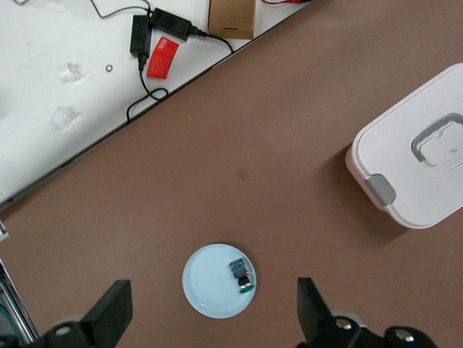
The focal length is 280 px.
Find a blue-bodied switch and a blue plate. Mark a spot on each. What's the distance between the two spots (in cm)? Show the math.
Blue-bodied switch: pixel (240, 274), depth ≈ 68.3 cm
Blue plate: pixel (210, 291), depth ≈ 71.4 cm
Offset in the image plane ≈ 9.2 cm
Depth offset = 71.4 - 68.3 = 3.1 cm
Distance = sqrt(offset in the image plane^2 + depth offset^2) = sqrt(9.2^2 + 3.1^2) = 9.7 cm
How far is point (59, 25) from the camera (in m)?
0.746
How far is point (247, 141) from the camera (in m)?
0.733
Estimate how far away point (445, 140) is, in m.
0.550
